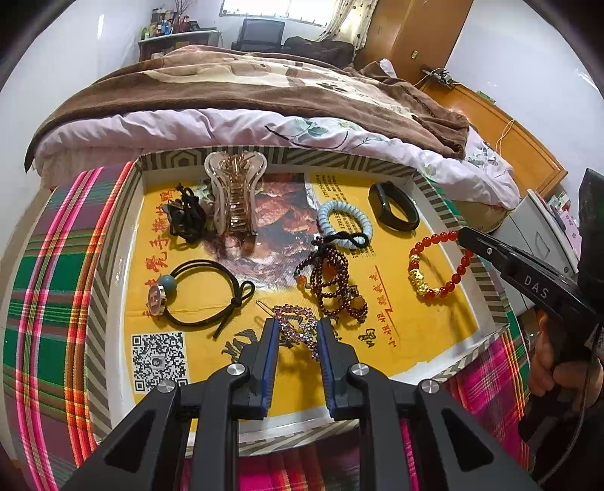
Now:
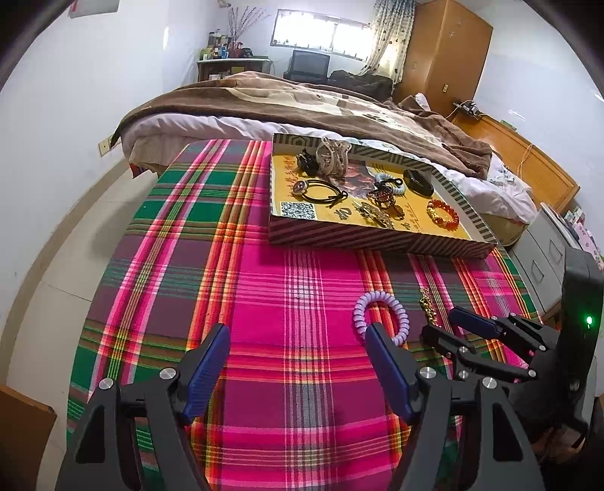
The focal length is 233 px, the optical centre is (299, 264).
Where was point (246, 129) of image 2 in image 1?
[156, 125]
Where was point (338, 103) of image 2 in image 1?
[288, 72]
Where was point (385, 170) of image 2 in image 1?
[340, 187]
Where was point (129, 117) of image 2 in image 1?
[35, 136]
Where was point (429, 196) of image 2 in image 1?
[412, 233]
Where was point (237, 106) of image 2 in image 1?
[152, 94]
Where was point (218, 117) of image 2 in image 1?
[124, 114]
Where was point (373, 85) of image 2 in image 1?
[332, 51]
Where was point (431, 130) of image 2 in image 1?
[398, 98]
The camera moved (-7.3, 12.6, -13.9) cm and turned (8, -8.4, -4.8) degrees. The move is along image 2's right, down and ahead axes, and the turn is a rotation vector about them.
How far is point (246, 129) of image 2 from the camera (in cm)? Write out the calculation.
Match in image 1: (156, 125)
Lens distortion: too large to triangulate
Depth ≈ 57.9 cm
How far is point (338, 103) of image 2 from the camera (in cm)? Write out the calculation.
Match in image 1: (288, 72)
Lens distortion: too large to triangulate
Depth ≈ 104.0 cm
